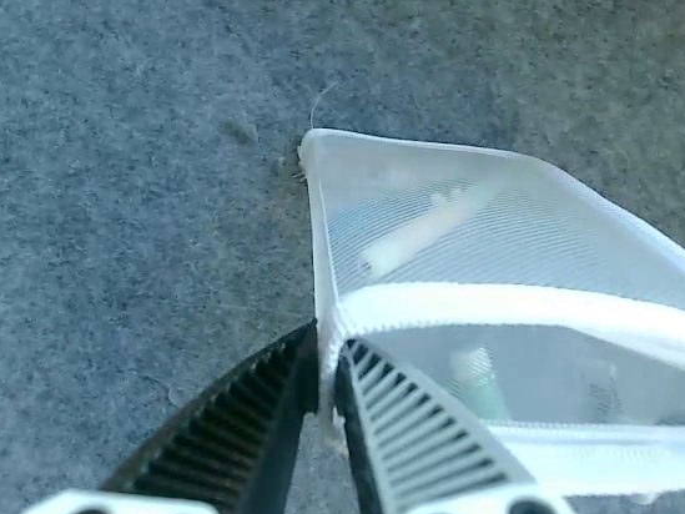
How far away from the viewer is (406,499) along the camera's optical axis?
0.269ft

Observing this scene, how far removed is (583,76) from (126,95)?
26.2 cm

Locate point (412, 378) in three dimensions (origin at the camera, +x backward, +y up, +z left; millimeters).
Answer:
(-110, -24, -14)

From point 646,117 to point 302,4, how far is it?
21.3 cm

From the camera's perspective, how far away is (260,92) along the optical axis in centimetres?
31.3

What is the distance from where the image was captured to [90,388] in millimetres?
283

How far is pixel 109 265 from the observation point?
0.29 meters

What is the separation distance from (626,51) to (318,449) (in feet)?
0.96

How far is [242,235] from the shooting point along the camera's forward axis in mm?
301

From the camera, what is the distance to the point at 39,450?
0.905ft

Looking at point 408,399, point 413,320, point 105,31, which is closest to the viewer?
point 408,399

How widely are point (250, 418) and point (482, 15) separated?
306 millimetres

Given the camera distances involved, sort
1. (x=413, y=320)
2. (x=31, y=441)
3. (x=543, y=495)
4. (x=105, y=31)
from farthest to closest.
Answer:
1. (x=105, y=31)
2. (x=31, y=441)
3. (x=413, y=320)
4. (x=543, y=495)

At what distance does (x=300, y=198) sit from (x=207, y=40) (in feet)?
0.34

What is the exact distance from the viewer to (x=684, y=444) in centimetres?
12.8

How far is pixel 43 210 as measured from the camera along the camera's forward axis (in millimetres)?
291

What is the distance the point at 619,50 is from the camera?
1.120 feet

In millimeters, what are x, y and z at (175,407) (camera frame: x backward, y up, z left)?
(-286, -76, 85)

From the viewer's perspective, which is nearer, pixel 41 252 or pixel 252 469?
pixel 252 469

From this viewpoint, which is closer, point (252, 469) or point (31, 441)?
point (252, 469)

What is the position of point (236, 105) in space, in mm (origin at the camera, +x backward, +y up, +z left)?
(-311, 84, 59)

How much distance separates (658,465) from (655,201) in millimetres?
247
